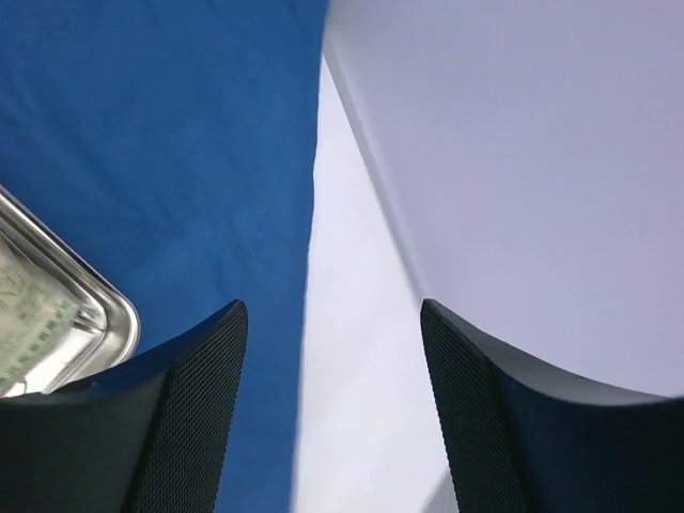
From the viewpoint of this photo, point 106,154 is 29.5 centimetres away.
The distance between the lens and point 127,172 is 30.5 centimetres.
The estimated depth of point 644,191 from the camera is 32.6 centimetres.
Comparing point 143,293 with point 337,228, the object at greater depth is point 337,228.
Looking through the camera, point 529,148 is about 36.8 centimetres away.
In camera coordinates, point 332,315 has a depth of 44.6 centimetres.
